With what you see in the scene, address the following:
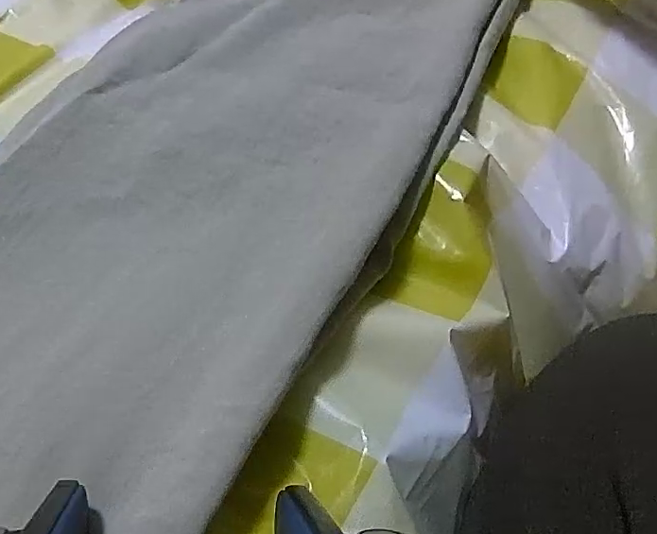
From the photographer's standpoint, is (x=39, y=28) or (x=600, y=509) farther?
(x=39, y=28)

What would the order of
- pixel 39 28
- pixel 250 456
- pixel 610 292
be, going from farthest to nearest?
pixel 39 28, pixel 610 292, pixel 250 456

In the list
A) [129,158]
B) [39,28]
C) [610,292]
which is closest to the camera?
[129,158]

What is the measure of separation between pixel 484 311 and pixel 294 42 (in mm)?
116

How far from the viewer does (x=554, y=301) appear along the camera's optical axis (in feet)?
0.75

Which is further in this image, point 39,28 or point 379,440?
point 39,28

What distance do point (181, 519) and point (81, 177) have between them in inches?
4.55

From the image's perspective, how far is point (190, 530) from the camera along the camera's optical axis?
142 mm

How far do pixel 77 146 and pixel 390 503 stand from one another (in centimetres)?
14.5

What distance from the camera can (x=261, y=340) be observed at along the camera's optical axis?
177 millimetres

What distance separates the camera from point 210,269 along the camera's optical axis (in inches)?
7.57

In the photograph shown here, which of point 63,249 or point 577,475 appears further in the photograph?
point 63,249

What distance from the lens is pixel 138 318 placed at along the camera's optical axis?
0.18m

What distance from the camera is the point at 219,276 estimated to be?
0.627ft

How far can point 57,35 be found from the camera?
0.31 metres

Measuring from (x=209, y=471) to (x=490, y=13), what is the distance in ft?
0.73

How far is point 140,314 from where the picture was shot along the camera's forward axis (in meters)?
0.18

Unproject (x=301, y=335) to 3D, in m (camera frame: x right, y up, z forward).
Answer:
(-0.007, -0.018, 0.179)

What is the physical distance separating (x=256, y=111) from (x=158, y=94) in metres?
0.03

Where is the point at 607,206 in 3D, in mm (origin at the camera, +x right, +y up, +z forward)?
(105, 24, 247)

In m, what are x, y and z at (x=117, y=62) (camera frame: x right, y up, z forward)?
(-0.070, 0.072, 0.230)

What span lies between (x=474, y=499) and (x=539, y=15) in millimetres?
227

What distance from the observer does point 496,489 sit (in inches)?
7.16
